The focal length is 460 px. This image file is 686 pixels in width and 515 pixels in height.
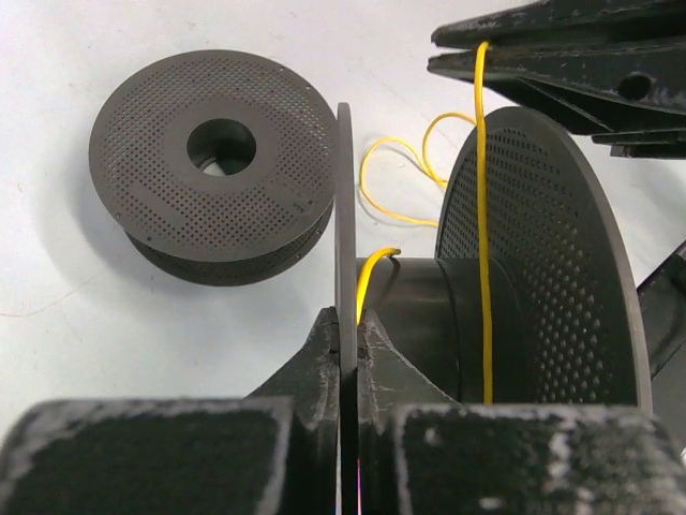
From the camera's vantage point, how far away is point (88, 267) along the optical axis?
392 millimetres

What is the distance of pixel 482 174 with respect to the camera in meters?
0.181

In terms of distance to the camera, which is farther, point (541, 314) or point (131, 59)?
point (131, 59)

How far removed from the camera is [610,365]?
4.10 inches

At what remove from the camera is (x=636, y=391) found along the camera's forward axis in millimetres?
96

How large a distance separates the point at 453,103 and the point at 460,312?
402 mm

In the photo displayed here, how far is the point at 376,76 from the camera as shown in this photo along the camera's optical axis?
506 millimetres

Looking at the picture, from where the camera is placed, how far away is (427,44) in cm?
53.3

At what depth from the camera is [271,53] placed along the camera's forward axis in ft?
1.631

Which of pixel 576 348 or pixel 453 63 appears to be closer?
pixel 576 348

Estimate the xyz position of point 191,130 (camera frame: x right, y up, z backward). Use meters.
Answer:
(-0.122, 0.102, -0.375)

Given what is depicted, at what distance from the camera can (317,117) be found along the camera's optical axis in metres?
0.396

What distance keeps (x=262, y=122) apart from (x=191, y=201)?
91 mm

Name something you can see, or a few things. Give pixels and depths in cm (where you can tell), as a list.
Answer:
- dark grey perforated spool (542,259): 13.6 cm
- yellow cable (482,215)

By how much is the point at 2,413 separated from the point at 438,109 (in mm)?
477

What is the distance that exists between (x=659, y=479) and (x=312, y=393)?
0.055 m

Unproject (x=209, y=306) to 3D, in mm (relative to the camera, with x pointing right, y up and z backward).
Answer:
(-112, -41, -394)

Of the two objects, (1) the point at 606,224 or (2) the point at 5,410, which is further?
(2) the point at 5,410
